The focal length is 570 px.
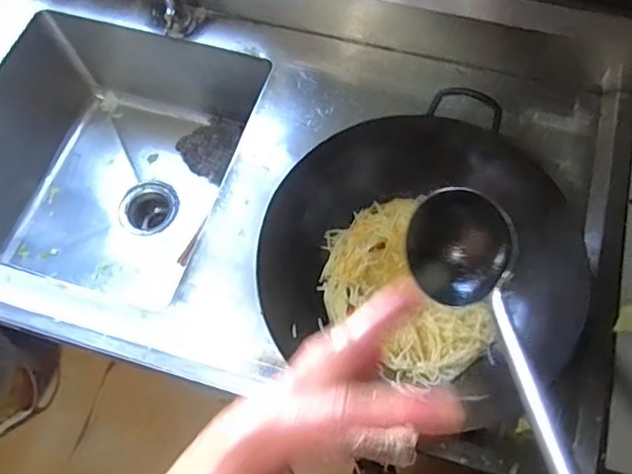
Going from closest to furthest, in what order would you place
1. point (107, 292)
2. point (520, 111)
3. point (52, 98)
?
point (520, 111) < point (52, 98) < point (107, 292)

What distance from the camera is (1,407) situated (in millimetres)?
1434

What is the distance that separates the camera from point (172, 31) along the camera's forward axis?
0.981m

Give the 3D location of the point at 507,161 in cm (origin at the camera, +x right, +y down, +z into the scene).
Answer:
(24.1, -9.5, 69.4)

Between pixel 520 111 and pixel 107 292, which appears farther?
pixel 107 292

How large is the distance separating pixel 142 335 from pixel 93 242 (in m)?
0.238

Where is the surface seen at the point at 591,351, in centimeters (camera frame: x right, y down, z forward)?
(35.9, 14.9, 72.3)

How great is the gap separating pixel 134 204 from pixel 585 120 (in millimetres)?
860

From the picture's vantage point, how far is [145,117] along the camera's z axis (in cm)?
120.4

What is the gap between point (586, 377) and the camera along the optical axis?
71.4 centimetres

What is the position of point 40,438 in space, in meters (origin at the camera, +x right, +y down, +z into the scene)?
(-0.788, 0.577, 1.707)

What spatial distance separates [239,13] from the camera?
3.329 feet

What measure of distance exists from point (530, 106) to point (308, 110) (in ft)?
1.174

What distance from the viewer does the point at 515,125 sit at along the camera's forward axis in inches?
34.99

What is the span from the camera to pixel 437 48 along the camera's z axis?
0.922 metres

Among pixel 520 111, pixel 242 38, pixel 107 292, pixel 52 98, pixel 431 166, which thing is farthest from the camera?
pixel 107 292

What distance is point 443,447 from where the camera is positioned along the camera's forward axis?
2.269ft

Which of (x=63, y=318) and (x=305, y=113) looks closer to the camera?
(x=305, y=113)

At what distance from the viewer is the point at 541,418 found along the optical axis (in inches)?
17.22

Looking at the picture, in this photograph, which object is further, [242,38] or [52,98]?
[52,98]

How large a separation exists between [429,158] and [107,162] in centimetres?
79.6

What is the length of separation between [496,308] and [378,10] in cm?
61.6

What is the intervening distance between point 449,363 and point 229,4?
2.375ft
